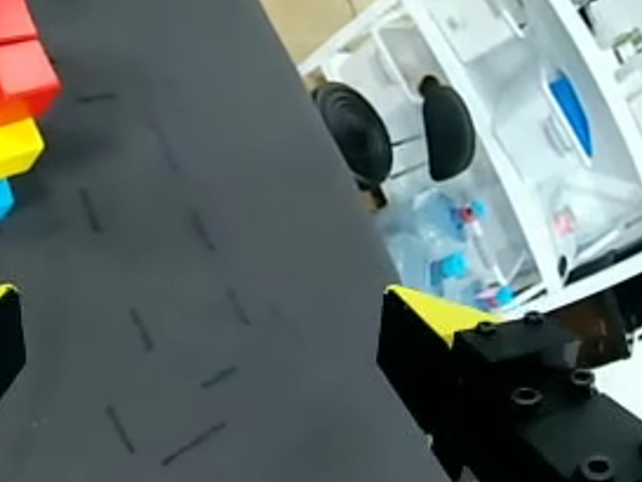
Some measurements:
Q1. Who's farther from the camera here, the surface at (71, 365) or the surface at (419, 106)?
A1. the surface at (419, 106)

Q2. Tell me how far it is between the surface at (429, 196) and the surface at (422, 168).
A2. about 8 cm

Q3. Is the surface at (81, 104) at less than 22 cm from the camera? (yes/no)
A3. no

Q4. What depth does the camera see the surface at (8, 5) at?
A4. about 19 cm

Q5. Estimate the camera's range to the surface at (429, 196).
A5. about 143 cm

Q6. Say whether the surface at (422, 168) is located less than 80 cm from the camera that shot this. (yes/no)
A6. no

